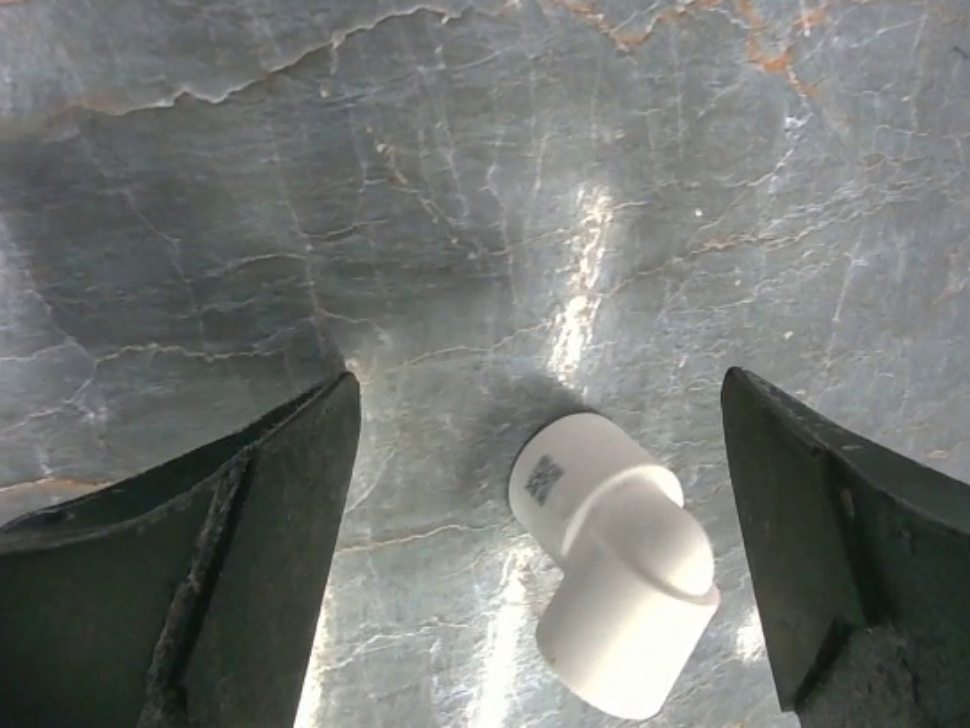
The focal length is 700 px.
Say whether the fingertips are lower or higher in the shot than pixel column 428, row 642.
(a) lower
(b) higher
(b) higher
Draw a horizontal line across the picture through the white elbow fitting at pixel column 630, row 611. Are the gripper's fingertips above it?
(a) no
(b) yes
(b) yes
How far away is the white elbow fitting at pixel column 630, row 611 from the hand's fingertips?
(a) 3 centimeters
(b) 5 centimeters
(b) 5 centimeters
